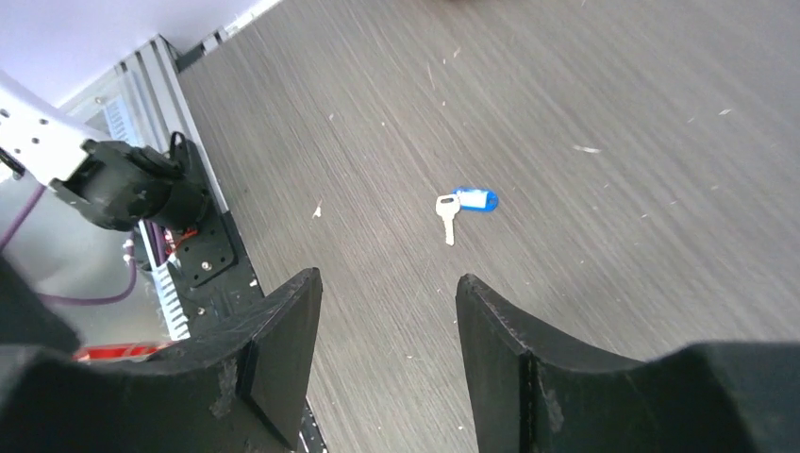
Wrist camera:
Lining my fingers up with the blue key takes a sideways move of 3.5in right.
